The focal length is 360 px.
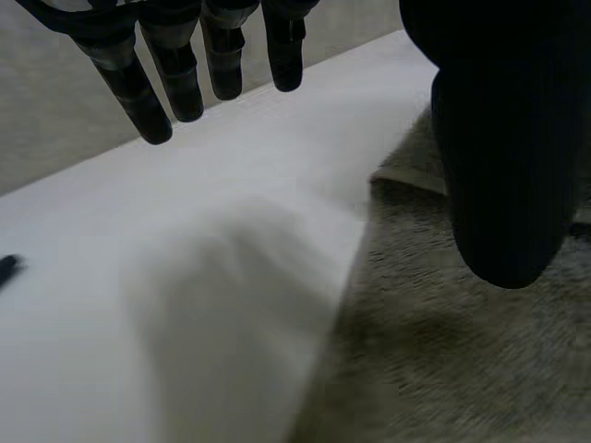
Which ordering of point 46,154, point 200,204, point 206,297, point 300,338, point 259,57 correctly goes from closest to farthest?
point 300,338
point 206,297
point 200,204
point 46,154
point 259,57

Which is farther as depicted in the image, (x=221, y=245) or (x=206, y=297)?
(x=221, y=245)

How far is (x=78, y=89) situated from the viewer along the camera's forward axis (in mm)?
488

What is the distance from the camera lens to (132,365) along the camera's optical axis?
160mm

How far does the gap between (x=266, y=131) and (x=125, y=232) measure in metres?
0.20

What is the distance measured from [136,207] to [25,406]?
18.3 centimetres

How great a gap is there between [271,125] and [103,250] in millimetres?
232

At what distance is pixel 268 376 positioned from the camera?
0.14 meters

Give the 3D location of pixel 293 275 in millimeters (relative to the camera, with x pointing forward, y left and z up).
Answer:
(186, 2, -26)

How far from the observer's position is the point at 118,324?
0.608 feet

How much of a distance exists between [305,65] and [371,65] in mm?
177

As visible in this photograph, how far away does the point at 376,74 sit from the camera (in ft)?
1.62

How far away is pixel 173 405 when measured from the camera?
0.14 meters

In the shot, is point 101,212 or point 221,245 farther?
point 101,212

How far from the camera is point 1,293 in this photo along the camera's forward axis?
243 millimetres

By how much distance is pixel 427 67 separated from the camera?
0.46 m

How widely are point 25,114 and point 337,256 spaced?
486mm

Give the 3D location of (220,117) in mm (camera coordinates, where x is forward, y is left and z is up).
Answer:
(519, 109, 153)

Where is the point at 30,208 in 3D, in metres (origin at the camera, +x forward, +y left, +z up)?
(0.388, 0.287, 0.018)

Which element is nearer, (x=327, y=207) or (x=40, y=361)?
(x=40, y=361)

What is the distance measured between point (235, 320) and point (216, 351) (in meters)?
0.02

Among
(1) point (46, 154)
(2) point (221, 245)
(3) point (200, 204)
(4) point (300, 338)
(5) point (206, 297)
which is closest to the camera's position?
(4) point (300, 338)

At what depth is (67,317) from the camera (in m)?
0.20
